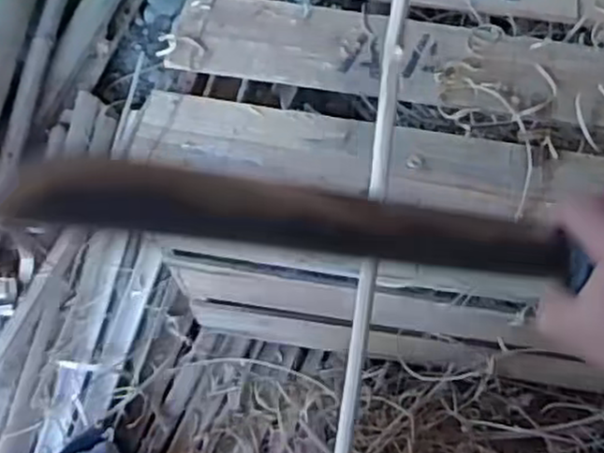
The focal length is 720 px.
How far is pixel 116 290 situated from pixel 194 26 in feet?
1.321

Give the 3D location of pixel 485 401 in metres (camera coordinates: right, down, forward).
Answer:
(0.213, 0.203, 0.819)

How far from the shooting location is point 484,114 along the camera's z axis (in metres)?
0.616

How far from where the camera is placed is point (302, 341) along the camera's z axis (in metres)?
0.914

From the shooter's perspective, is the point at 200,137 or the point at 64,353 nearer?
the point at 200,137

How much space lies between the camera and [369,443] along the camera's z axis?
2.634 ft

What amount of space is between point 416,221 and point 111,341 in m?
0.677

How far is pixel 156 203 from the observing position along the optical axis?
33.0cm

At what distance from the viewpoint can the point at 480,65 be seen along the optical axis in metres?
0.642

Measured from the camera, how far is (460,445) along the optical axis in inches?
30.92

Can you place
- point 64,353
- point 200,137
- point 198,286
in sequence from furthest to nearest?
point 64,353
point 198,286
point 200,137

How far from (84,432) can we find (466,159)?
548 millimetres

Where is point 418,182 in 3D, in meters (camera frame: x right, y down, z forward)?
(0.097, -0.037, 0.591)

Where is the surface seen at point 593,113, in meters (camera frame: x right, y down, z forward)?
(0.256, -0.099, 0.612)

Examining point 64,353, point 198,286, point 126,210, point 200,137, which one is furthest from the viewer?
point 64,353

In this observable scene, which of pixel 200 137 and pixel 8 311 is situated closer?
pixel 200 137

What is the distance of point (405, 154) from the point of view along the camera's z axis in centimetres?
60.7

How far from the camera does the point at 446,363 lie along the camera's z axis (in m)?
0.810

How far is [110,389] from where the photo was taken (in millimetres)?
905

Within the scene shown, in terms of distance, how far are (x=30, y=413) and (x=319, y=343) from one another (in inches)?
13.81

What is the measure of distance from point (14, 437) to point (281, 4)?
58.7 centimetres

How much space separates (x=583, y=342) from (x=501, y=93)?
331 mm
